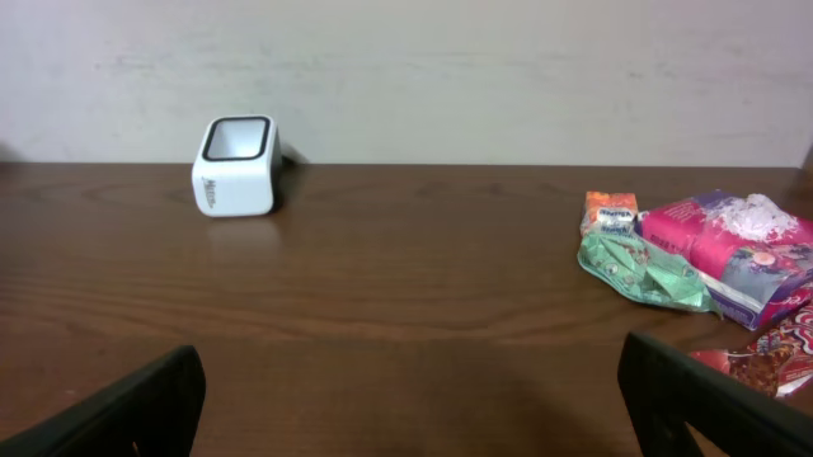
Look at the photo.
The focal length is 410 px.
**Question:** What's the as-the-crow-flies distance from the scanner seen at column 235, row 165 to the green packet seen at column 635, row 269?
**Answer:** As the crow flies, the scanner to the green packet seen at column 635, row 269 is 16.5 inches.

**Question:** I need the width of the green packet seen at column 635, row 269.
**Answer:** The green packet seen at column 635, row 269 has a width of 1.8 inches.

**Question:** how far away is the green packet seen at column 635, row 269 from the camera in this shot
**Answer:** From where the picture was taken, the green packet seen at column 635, row 269 is about 13.9 inches away.

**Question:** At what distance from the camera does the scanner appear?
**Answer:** The scanner is at a depth of 18.3 inches.

